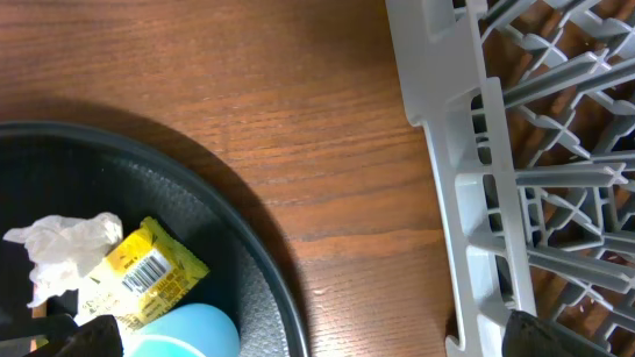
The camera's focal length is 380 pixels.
Prompt: Moving the round tray seen at x=29, y=170 away from the photo's centre by pulling: which side is the puller on, left or right?
Response: Left.

Prompt: Moving the tissue away from the photo's centre by pulling: which side is the puller on, left or right?
Response: Left.

Prompt: Relative to the tissue, does the gripper go away from or toward it when sliding slightly right in the camera's view?
Response: Away from.

